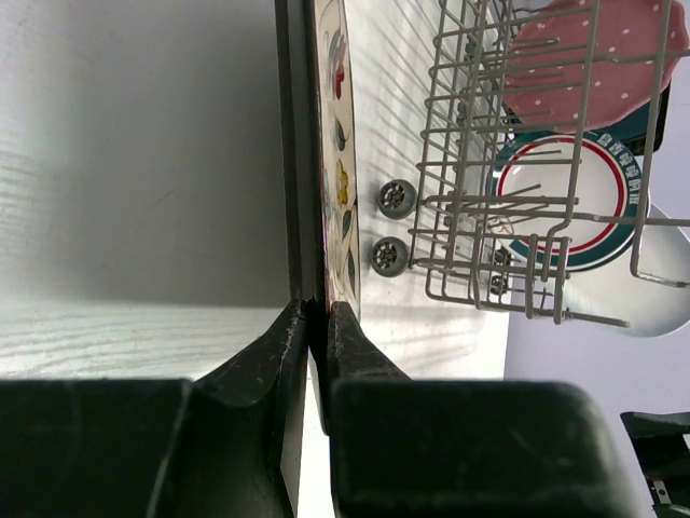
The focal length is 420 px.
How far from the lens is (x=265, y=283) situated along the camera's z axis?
0.885ft

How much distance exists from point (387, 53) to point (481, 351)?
0.567 meters

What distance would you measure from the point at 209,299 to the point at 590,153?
21.90 inches

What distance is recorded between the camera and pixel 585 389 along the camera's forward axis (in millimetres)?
944

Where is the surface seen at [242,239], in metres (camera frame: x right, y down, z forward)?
(-0.056, -0.014, 0.249)

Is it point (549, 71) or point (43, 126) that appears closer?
point (43, 126)

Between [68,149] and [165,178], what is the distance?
44mm

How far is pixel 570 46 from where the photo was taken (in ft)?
1.673

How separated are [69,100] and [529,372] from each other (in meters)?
1.064

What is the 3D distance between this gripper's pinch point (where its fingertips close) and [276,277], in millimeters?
133

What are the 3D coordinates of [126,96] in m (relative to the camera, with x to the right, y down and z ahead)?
(-0.092, -0.073, 0.184)

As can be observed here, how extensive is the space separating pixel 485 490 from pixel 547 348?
1091 millimetres

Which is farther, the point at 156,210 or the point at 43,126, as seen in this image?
the point at 156,210

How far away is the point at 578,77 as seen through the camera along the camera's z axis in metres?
0.506

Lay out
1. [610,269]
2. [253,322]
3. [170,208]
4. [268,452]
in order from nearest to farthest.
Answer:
[268,452] < [170,208] < [253,322] < [610,269]

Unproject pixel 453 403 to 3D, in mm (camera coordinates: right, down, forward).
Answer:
(9, 11, 32)

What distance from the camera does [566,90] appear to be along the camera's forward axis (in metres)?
0.511

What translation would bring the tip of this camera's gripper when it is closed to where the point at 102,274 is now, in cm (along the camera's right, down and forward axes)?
(-9.6, -1.2, 3.2)

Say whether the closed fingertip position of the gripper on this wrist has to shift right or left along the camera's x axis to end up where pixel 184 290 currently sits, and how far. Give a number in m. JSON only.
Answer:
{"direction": "left", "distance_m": 0.073}

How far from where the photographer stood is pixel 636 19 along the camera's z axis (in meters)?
0.488

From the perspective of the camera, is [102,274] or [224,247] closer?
[102,274]

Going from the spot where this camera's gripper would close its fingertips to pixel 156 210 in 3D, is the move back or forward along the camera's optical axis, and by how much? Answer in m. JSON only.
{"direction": "forward", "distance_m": 0.052}

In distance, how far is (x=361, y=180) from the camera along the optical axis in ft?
1.191

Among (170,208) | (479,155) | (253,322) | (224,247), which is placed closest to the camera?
(170,208)

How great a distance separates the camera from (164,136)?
201mm

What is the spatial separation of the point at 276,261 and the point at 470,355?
1.748 feet

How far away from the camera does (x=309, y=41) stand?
0.125m
